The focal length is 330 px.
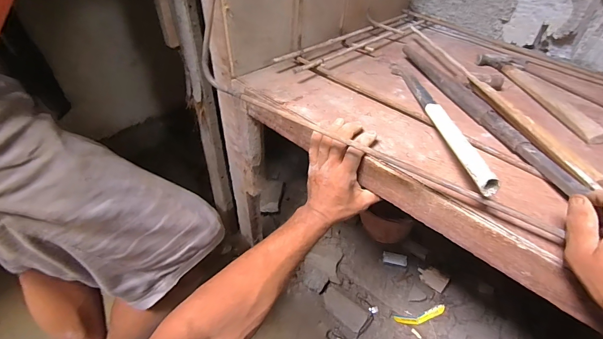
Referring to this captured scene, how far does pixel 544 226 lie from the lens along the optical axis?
1.069 ft

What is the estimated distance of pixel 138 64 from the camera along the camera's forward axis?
1.342 m

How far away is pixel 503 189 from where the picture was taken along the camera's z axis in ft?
1.340

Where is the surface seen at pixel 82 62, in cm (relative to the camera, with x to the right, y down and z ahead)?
(-76.5, -37.8, 123.2)

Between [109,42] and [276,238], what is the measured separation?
114.8 cm

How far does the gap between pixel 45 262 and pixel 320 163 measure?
353 mm

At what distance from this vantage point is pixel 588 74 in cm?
67.5

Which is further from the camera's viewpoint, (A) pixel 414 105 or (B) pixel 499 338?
(B) pixel 499 338

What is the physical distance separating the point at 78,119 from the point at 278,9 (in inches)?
41.80

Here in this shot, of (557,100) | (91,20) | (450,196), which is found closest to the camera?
(450,196)

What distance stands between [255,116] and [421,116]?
0.310m

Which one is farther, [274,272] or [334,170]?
[334,170]

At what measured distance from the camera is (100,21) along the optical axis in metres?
1.189

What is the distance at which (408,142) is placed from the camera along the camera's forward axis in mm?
481

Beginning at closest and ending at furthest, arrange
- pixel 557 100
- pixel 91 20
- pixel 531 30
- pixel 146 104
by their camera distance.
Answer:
pixel 557 100, pixel 531 30, pixel 91 20, pixel 146 104

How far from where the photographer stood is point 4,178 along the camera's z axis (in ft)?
1.059

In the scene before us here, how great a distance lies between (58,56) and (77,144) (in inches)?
40.74

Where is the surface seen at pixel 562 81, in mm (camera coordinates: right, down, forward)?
(569, -192, 668)

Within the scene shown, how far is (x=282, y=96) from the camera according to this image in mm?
579

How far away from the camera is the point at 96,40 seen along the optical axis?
121.9cm

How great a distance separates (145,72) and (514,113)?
4.358 ft

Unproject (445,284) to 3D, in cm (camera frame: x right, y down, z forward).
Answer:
(41.5, 32.9, 90.7)
